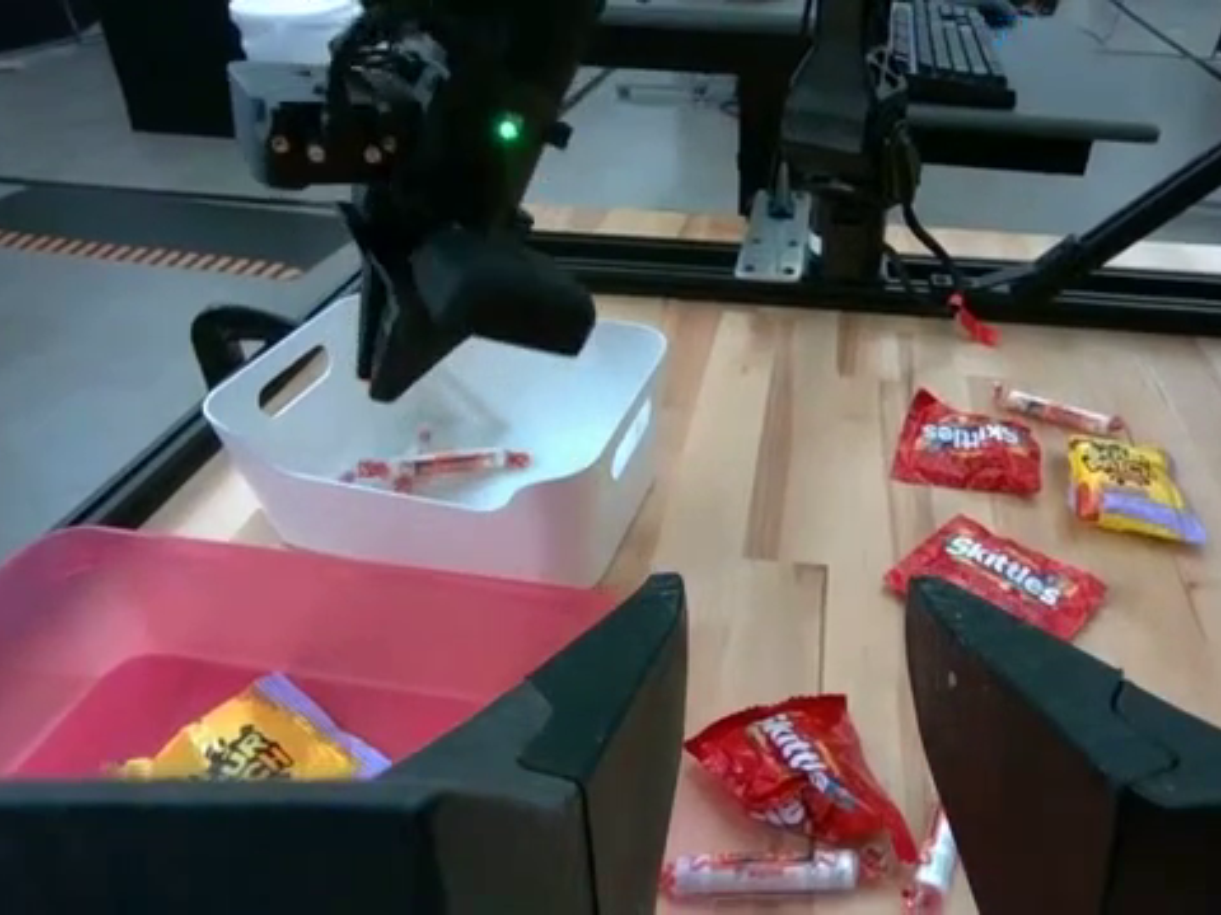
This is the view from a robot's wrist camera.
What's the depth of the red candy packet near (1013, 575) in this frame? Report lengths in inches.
15.9 in, roughly.
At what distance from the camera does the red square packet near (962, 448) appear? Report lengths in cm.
Estimated at 47.5 cm.
